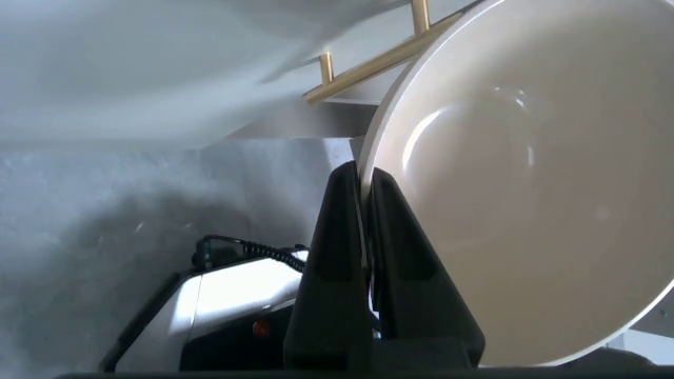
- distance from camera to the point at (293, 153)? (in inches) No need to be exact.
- 36 inches
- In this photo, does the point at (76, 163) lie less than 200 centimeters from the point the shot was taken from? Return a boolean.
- true
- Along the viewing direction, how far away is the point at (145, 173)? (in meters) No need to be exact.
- 0.70 meters
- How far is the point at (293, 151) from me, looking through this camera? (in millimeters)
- 914 millimeters
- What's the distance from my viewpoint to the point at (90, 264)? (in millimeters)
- 645 millimeters
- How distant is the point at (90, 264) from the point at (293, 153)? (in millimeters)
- 507 millimeters
